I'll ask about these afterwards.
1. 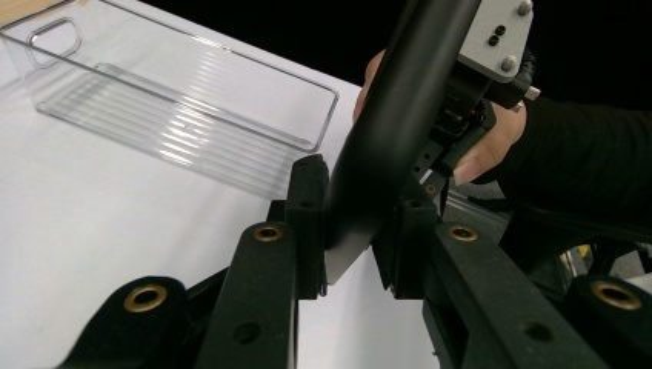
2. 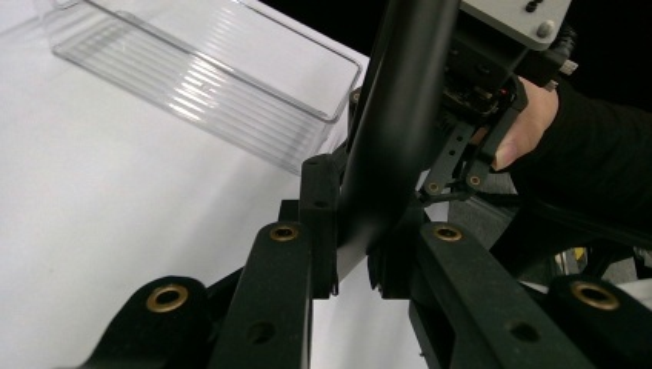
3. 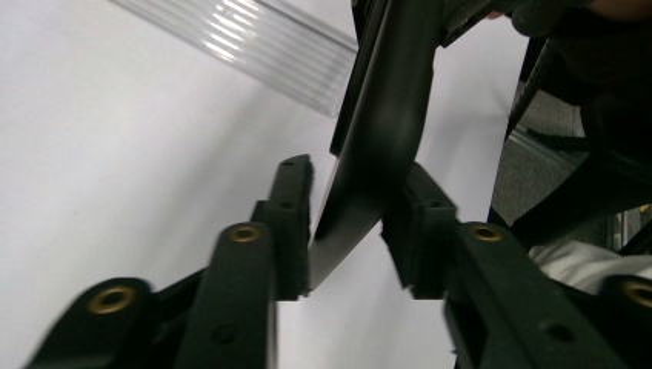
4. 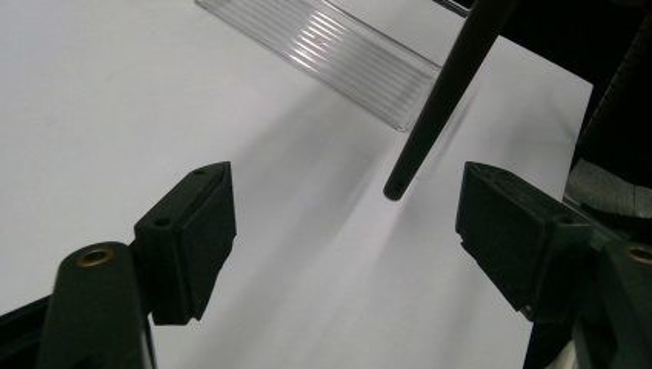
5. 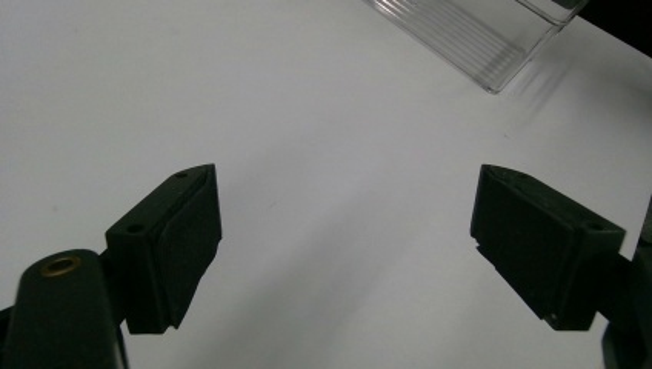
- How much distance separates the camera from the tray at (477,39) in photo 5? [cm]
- about 33.8 centimetres
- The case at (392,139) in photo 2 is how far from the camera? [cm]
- about 6.5 centimetres
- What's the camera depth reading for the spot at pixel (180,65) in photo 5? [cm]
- about 23.6 centimetres
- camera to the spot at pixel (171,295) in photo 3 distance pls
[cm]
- about 6.9 centimetres
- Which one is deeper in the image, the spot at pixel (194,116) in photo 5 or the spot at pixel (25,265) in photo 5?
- the spot at pixel (194,116) in photo 5
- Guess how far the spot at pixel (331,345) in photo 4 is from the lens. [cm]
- about 19.8 centimetres
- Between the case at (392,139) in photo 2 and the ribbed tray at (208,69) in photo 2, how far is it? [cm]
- about 32.7 centimetres
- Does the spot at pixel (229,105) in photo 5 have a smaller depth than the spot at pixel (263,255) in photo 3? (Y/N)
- N
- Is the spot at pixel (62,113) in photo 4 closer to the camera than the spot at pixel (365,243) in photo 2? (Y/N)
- N
